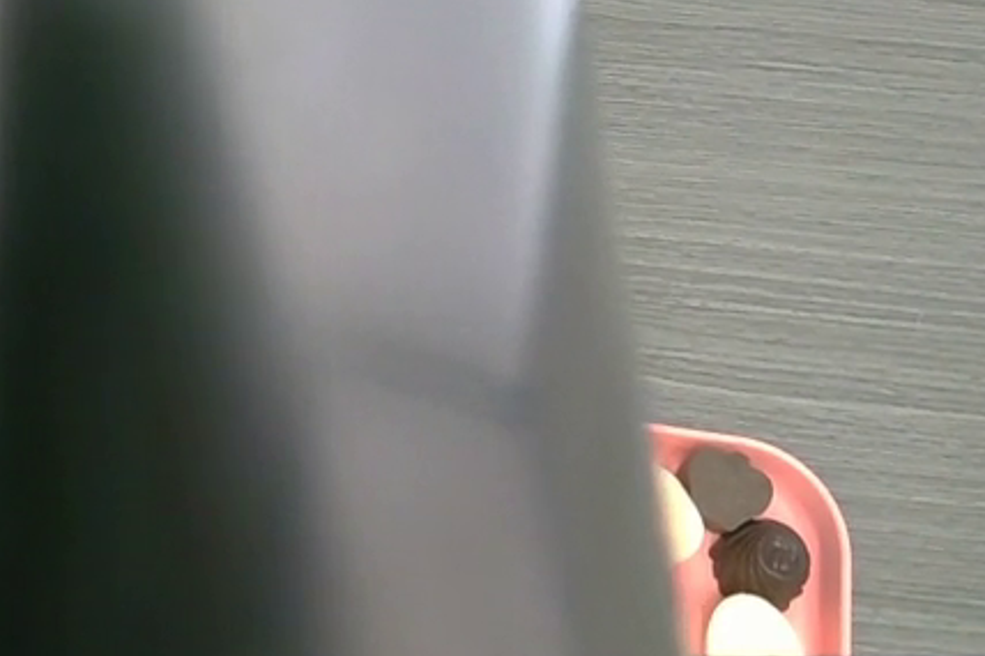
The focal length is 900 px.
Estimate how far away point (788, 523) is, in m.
0.275
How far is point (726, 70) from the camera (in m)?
0.350
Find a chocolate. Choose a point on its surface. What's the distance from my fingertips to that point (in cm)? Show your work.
Where the fingertips would meet: pixel (400, 531), depth ≈ 14.9 cm
Chocolate: pixel (760, 560), depth ≈ 26.5 cm
Ahead = object depth − fingertip depth = 26.5 − 14.9 = 11.6 cm
Right of the fingertips ≈ 10.4 cm
Down from the fingertips ≈ 2.3 cm
Distance = √(ahead² + right² + down²) = √(11.6² + 10.4² + 2.3²) = 15.7 cm
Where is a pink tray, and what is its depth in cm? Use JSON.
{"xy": [820, 613], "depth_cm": 26.8}
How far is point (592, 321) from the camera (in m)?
0.312
